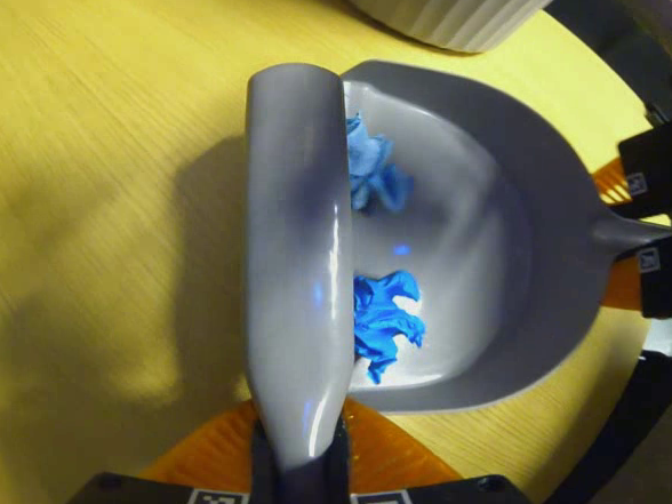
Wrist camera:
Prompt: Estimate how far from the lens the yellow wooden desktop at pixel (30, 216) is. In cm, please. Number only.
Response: 15.8

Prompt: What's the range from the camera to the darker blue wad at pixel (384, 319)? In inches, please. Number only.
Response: 7.0

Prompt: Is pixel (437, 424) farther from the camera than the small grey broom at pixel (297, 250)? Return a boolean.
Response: True

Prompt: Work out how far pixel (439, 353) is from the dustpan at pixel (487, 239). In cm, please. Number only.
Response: 8.1

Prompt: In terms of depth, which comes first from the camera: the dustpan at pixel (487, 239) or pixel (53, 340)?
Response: pixel (53, 340)

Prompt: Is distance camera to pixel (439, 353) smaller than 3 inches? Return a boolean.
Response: False

